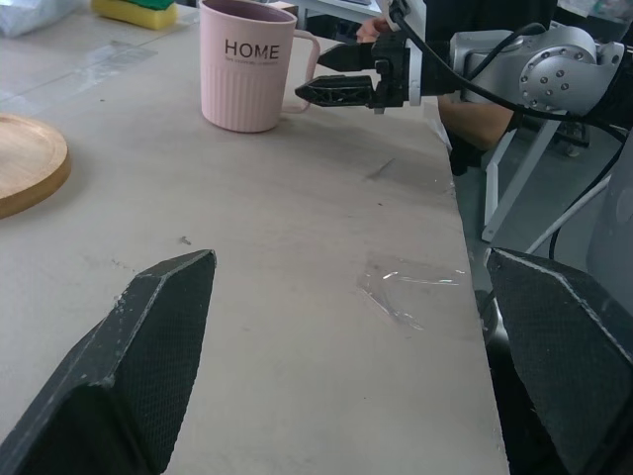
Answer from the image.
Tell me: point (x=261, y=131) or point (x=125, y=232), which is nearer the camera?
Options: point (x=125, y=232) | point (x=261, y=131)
point (x=125, y=232)
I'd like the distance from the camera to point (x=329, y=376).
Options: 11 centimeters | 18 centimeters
18 centimeters
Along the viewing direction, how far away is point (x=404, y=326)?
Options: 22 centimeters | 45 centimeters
22 centimeters
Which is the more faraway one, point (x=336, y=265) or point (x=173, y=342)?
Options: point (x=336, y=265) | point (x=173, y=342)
point (x=336, y=265)
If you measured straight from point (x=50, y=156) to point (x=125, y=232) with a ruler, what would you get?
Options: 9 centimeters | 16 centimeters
9 centimeters
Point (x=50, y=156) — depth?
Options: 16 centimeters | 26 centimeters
26 centimeters
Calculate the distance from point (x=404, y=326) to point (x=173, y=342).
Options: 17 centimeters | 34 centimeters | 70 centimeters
17 centimeters
